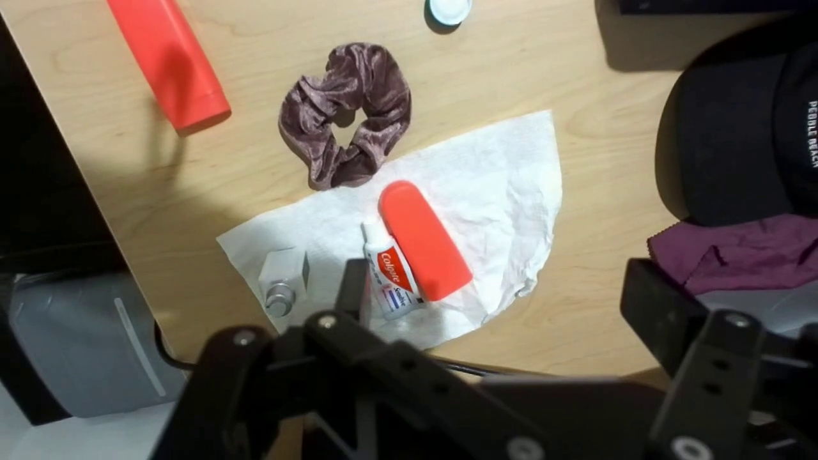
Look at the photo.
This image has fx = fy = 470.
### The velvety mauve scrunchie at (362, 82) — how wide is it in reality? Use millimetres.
95

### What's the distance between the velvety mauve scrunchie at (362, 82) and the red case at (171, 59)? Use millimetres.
123

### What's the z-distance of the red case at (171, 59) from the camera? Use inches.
12.0

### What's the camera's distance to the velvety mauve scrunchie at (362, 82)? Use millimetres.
320

